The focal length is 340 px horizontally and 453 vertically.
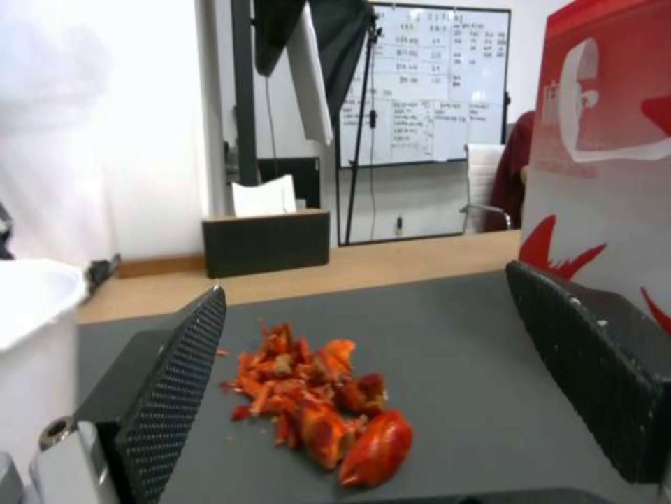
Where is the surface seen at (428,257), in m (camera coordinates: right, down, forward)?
(0.187, 0.003, 0.688)

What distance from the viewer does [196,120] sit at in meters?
0.609

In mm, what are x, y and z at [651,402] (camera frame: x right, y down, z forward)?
(62, 22, 66)

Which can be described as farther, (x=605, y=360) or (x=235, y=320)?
(x=235, y=320)

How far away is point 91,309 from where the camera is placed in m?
0.486

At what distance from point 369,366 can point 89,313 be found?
0.402 metres

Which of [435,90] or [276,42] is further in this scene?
[435,90]

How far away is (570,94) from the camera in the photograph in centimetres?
41.6

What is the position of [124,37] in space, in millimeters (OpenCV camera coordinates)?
(-368, -283, 580)

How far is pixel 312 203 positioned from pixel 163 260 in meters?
2.043

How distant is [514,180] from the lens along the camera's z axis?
1.775 metres

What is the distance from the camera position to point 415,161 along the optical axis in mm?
2646

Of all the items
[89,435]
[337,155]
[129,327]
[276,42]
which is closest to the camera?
[89,435]

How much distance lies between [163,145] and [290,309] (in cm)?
33.7

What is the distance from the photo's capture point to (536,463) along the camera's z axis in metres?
0.237

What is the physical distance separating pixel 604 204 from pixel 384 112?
7.366 ft

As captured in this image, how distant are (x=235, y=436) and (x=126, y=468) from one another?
0.701ft

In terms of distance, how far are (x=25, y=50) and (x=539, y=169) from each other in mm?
808

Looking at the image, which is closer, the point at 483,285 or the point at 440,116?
the point at 483,285

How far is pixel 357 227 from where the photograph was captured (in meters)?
2.854

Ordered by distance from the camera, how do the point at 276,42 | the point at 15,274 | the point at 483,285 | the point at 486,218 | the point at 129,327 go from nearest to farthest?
the point at 15,274
the point at 129,327
the point at 483,285
the point at 276,42
the point at 486,218

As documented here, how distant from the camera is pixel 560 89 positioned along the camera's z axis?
430 mm

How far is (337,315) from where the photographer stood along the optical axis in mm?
456
